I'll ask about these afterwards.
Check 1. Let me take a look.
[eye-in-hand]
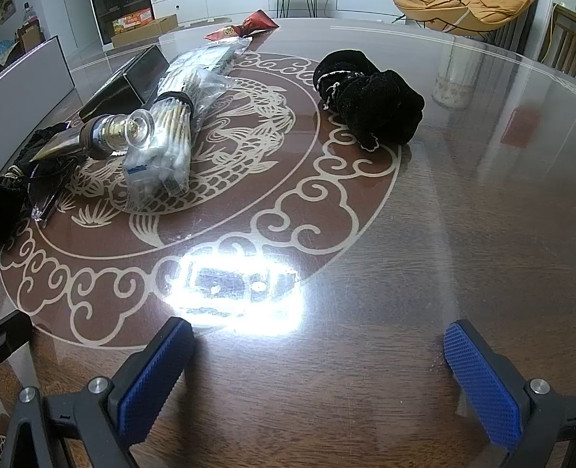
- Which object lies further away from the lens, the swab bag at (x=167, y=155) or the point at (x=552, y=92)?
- the point at (x=552, y=92)
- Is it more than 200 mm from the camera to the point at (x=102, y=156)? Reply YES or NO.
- NO
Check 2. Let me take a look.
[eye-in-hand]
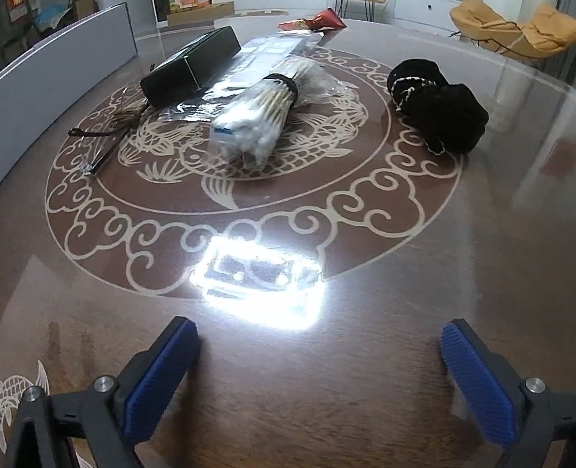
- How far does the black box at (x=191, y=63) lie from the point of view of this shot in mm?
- approximately 210 mm
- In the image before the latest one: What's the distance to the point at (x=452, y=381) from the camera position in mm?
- approximately 97 mm
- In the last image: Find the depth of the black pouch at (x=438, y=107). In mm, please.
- approximately 164 mm
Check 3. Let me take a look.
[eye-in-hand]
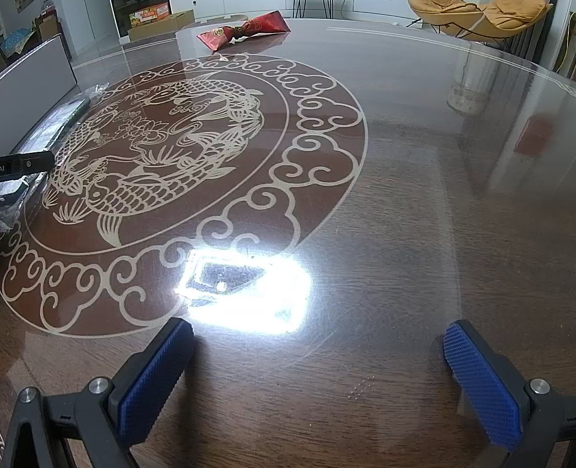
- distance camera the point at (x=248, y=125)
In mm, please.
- approximately 208 mm
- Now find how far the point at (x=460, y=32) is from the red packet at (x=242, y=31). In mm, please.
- approximately 1726 mm
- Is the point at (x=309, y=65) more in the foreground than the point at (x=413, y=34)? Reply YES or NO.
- YES
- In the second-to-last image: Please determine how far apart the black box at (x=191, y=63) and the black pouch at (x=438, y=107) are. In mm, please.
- approximately 194 mm
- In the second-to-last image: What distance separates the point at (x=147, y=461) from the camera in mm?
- approximately 86 mm
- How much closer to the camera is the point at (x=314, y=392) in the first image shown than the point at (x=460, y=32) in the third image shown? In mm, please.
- 1178 mm
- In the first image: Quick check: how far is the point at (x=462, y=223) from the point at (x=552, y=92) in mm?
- approximately 370 mm
